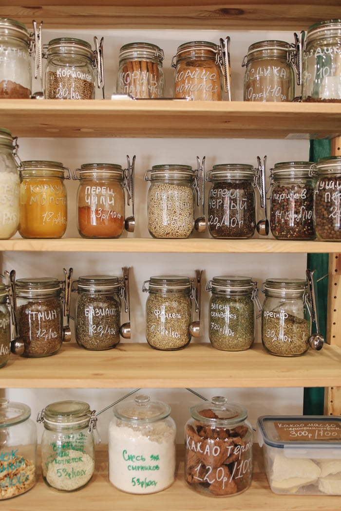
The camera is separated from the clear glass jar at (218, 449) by 1.3 metres.
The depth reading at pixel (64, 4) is 1.4 metres.
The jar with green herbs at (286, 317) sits 1.3 metres from the camera.
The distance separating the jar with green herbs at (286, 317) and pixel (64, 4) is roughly 0.7 metres.
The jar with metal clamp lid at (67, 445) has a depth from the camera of 1.3 metres.
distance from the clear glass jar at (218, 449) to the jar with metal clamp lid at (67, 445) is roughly 0.3 metres
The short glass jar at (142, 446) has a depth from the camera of 1.3 metres.
